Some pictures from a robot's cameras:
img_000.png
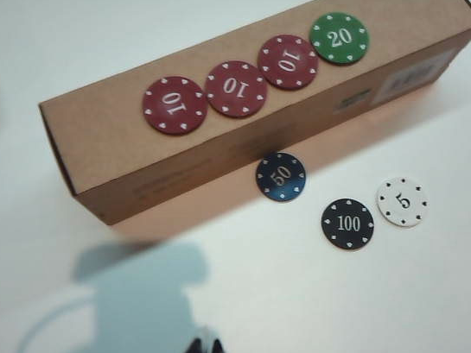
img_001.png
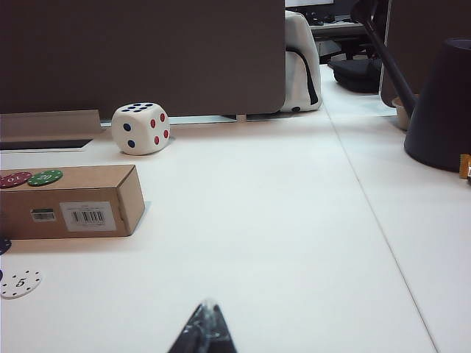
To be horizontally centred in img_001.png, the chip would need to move right.
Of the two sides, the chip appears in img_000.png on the right.
